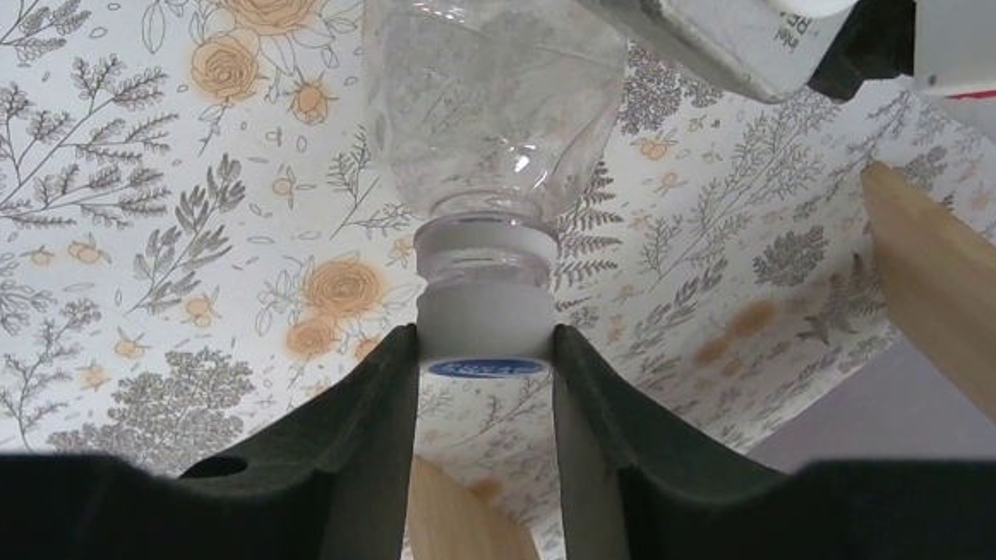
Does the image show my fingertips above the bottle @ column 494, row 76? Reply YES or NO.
NO.

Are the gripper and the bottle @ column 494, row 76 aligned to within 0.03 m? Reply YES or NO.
NO.

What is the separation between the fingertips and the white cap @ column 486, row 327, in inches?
~0.9 in.

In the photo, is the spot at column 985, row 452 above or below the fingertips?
Below.

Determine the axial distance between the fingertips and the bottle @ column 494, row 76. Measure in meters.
~0.035 m.

